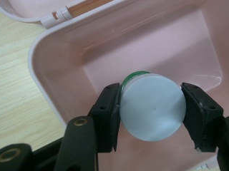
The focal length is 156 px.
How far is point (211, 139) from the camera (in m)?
0.076
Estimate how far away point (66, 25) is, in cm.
10.7
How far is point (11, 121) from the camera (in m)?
0.235
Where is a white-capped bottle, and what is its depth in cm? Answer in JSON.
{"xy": [151, 106], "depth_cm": 9.2}
